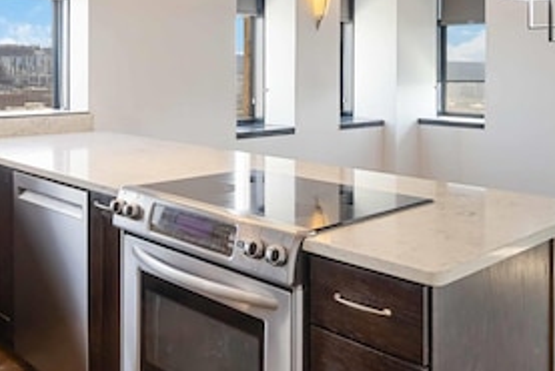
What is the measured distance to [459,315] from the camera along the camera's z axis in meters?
1.53

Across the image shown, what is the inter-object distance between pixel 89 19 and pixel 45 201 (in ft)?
5.65

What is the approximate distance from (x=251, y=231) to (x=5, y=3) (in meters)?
2.91

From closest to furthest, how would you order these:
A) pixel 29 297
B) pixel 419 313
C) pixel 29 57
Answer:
pixel 419 313
pixel 29 297
pixel 29 57

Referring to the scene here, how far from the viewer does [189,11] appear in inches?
176

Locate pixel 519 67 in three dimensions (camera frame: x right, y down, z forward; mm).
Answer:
(2171, -1092, 6031)

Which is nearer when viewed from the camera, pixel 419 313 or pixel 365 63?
pixel 419 313

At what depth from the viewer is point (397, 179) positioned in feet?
7.97

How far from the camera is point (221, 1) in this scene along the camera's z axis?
4.68 metres

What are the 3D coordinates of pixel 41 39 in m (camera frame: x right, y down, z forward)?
(-1.55, -0.95, 4.01)

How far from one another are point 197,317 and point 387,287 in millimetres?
698

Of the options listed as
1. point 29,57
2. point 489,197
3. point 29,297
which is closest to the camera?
point 489,197

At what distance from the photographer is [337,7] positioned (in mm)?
5930

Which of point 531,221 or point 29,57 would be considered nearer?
point 531,221

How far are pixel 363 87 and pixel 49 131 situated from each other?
3.83 meters

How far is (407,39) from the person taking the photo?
6.56 metres

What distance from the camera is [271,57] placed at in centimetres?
572

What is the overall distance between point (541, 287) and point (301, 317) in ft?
2.25

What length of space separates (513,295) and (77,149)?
220 centimetres

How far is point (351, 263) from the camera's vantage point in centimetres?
156

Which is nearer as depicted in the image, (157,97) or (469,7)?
(157,97)

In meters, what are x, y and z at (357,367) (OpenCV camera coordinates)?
(0.18, 0.42, 1.58)

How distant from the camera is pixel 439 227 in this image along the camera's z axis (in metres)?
1.77
